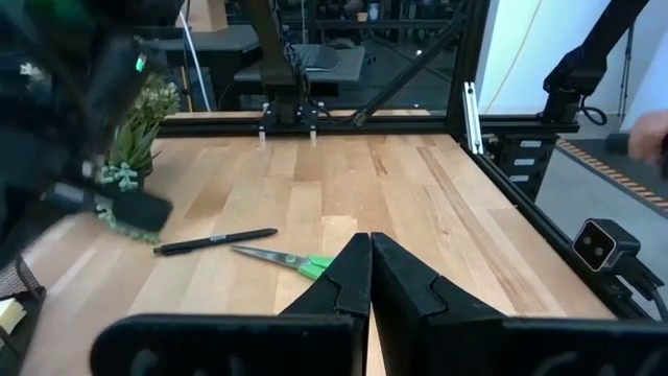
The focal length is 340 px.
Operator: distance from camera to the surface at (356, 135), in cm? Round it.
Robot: ~73 cm.
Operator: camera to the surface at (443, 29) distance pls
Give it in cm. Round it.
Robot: ~64 cm.
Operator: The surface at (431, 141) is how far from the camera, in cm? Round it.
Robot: ~71 cm.
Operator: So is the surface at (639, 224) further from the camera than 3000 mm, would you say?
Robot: No.
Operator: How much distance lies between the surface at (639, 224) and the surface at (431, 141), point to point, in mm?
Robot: ~1924 mm.
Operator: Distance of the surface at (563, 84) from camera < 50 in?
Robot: Yes.
